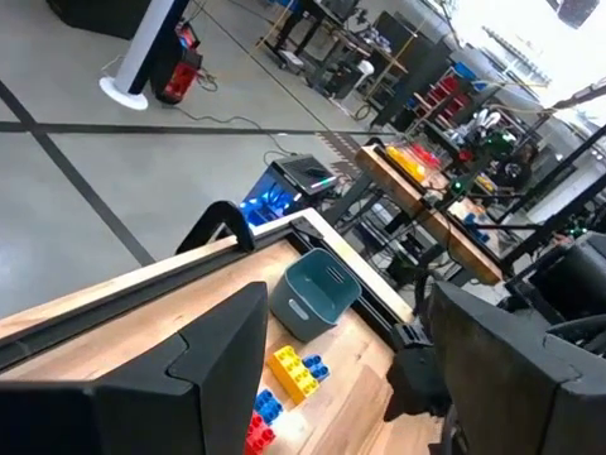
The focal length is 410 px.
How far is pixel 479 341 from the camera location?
3.14 inches

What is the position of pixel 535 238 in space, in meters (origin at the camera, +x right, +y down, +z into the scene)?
(0.923, 0.042, 1.583)

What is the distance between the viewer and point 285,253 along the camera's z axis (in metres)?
0.710

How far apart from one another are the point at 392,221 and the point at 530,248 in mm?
1489

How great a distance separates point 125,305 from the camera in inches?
16.74

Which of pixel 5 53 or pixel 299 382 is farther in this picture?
pixel 5 53

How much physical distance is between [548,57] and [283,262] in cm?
451.8

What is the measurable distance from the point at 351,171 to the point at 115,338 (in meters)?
3.921

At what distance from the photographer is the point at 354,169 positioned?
168.25 inches

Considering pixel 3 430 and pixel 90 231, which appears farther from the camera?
pixel 90 231

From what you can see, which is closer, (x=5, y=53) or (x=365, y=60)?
(x=5, y=53)

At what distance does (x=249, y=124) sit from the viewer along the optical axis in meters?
3.462

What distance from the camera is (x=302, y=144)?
3.891 m

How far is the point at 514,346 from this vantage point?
69 millimetres

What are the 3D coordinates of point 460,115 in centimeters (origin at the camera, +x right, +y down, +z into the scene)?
(114.9, -81.6, 295.0)

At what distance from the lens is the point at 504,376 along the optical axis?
0.071m

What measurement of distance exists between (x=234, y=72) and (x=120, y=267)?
3.169 m

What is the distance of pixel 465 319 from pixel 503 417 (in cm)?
2.0

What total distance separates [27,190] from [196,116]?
5.132ft

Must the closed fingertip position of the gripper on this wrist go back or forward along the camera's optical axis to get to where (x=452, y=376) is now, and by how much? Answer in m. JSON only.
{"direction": "back", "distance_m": 0.018}

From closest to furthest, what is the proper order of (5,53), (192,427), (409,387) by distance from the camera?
(192,427)
(409,387)
(5,53)

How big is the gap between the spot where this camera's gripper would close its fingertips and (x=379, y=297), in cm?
68.8

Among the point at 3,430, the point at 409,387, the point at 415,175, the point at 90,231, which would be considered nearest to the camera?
the point at 3,430

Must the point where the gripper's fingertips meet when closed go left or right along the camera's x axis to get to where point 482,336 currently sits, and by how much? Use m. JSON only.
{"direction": "right", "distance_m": 0.021}

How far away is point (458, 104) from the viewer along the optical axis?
3.297 m

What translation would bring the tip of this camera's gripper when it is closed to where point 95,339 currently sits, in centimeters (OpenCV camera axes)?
(-20.9, 8.5, 28.0)

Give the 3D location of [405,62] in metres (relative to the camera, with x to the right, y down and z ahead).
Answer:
(1.225, -1.959, 4.826)
